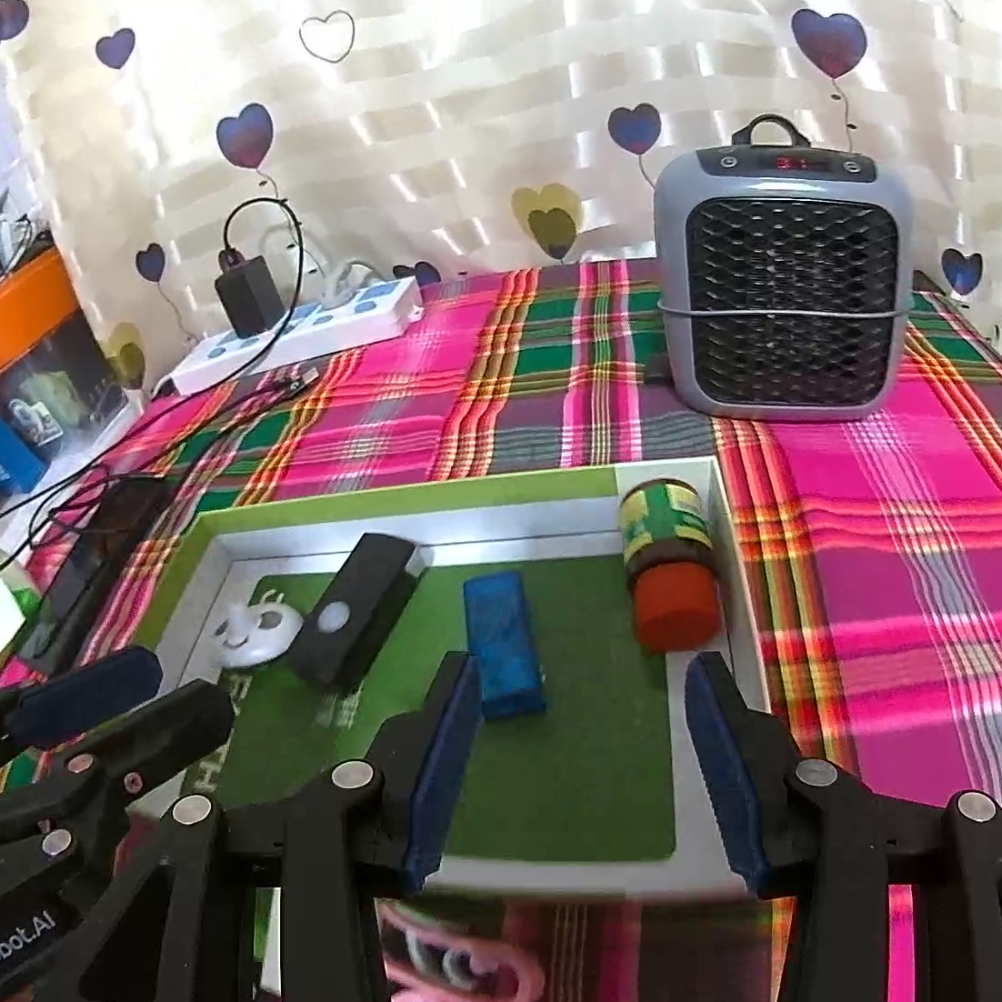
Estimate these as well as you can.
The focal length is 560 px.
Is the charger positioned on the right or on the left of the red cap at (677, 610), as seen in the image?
left
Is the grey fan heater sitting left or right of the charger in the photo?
right
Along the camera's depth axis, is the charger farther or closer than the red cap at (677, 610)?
farther
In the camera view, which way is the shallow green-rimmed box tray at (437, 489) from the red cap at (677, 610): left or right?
left
